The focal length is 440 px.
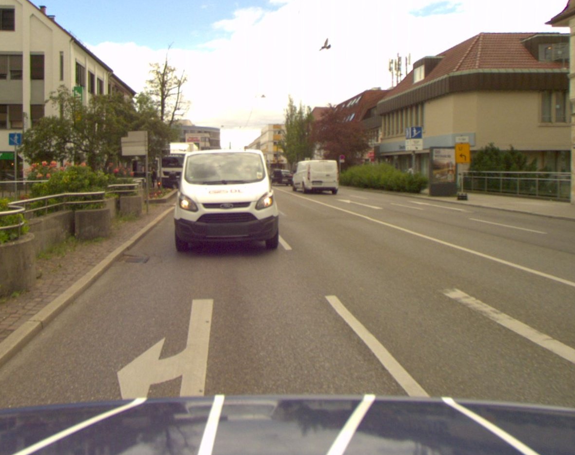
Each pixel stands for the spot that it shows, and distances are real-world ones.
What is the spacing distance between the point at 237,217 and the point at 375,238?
367 centimetres

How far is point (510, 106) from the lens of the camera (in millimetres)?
32312

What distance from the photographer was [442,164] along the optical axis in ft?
79.0

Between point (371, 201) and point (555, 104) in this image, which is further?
point (555, 104)

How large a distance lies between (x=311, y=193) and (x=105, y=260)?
60.2ft

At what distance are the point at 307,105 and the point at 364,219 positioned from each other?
212 feet

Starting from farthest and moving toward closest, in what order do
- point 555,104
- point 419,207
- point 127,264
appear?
1. point 555,104
2. point 419,207
3. point 127,264

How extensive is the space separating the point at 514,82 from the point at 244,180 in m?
28.3

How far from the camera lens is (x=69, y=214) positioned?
8.80 metres

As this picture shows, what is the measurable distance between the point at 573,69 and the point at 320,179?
11.7m

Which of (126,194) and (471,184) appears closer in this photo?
(126,194)

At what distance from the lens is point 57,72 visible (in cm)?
2668

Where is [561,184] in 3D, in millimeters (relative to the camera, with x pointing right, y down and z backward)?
(12324, -2125, -22569)

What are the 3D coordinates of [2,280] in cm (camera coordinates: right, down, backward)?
(-329, 63, -476)

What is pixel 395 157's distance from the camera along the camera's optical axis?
4641cm

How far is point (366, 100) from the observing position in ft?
228

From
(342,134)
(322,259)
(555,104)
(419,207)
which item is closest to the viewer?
(322,259)

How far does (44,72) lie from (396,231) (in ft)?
99.2

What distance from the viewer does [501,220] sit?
49.7 ft

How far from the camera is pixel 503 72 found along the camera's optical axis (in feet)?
103

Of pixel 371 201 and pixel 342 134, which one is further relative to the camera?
pixel 342 134

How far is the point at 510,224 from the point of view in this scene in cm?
1407

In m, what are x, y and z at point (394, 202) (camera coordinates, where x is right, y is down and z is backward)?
(4.73, -1.24, -21.51)
